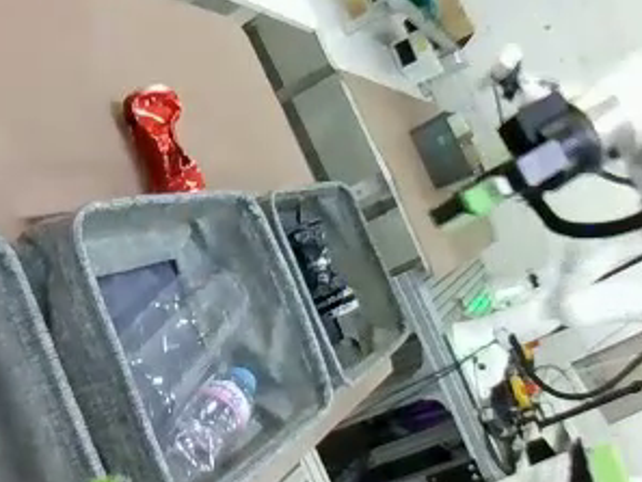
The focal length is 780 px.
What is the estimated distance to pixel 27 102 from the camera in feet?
2.124

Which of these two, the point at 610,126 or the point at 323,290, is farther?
the point at 323,290

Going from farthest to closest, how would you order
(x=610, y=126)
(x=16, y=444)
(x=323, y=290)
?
(x=323, y=290), (x=610, y=126), (x=16, y=444)

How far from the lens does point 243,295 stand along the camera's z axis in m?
0.733

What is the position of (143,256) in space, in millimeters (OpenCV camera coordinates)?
(-157, 13, 682)

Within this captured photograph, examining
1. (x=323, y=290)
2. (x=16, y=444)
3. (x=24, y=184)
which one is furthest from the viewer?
(x=323, y=290)

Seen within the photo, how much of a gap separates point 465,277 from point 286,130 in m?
1.431

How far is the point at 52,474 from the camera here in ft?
1.405

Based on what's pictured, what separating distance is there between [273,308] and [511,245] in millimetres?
2587

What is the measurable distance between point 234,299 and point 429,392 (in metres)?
1.395

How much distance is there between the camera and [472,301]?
2303mm

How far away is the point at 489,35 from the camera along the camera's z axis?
3355 millimetres

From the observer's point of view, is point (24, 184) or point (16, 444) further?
point (24, 184)

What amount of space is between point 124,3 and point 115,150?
0.248 metres

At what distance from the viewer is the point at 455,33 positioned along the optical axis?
9.126 ft

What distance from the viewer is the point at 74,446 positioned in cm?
42.5

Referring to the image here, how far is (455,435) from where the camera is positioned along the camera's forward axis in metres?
2.453

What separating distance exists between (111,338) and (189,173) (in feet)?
1.066

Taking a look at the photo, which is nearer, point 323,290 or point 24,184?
point 24,184

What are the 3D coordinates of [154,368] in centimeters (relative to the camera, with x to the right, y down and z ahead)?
(-13.9, 10.7, 64.2)

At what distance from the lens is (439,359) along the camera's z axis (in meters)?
1.970

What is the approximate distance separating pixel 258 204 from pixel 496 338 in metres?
1.430

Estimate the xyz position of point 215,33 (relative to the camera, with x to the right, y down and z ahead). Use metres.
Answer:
(-0.147, -0.299, 1.092)
